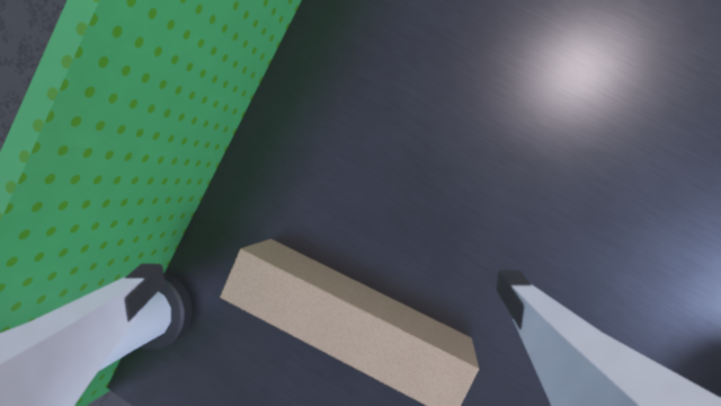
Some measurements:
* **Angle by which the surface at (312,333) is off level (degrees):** 0°
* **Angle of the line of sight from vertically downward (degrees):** 10°
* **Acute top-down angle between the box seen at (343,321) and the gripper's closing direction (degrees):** 23°
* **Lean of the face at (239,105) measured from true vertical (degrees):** 0°
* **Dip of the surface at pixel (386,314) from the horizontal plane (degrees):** 90°
